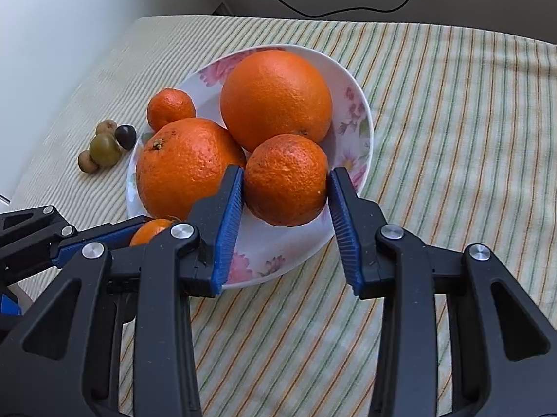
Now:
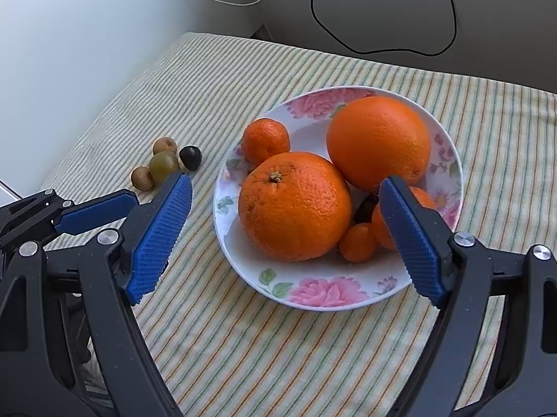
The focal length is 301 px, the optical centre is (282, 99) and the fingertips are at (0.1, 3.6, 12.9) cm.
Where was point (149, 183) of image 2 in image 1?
[92, 166]
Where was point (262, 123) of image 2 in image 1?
[163, 94]
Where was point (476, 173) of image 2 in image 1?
[409, 132]
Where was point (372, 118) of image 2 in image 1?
[251, 74]
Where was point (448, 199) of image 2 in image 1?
[355, 164]
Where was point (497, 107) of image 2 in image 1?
[440, 54]
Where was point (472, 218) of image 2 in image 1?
[401, 187]
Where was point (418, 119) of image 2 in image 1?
[316, 72]
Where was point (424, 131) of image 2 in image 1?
[320, 84]
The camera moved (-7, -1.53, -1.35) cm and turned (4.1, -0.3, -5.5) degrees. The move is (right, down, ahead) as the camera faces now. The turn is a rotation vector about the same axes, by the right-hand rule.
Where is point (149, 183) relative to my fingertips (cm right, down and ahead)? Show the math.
Same point in image 1: (92, 166)
Lens distortion: too large to triangulate
Depth by eye ≈ 27.1 cm
Right of the camera ≈ -13.3 cm
Down from the camera ≈ 8.4 cm
Offset = (right, down, depth) - fingertips = (-13.3, 8.4, 27.1) - (0.1, 3.6, 12.9) = (-13.4, 4.8, 14.2) cm
Between the fingers? no
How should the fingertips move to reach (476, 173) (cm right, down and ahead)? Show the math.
Same point in image 1: (409, 132)
Lens distortion: too large to triangulate
Depth by eye ≈ 18.9 cm
Right of the camera ≈ 14.9 cm
Down from the camera ≈ 5.6 cm
Offset = (right, down, depth) - fingertips = (14.9, 5.6, 18.9) - (0.1, 3.6, 12.9) = (14.8, 2.0, 6.0) cm
Between the fingers? no
